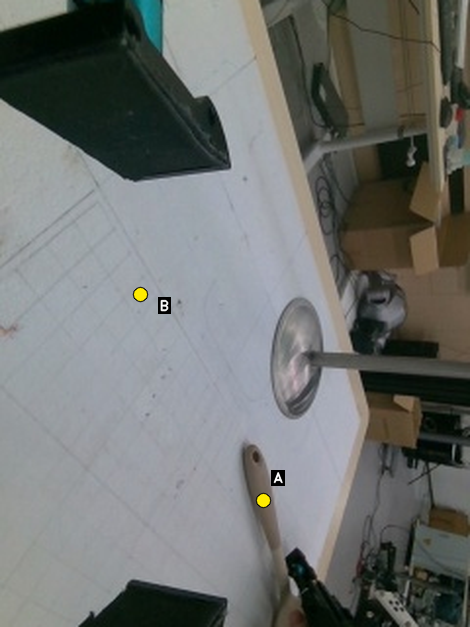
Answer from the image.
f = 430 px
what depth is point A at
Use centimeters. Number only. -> 43.0
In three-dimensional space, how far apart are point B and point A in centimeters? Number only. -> 26.4
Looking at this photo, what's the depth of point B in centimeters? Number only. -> 29.7
